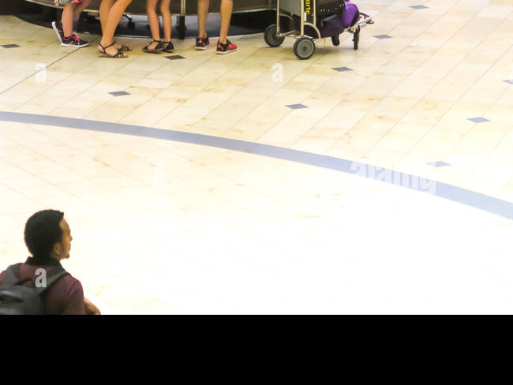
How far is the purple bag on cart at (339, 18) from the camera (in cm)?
1120.3
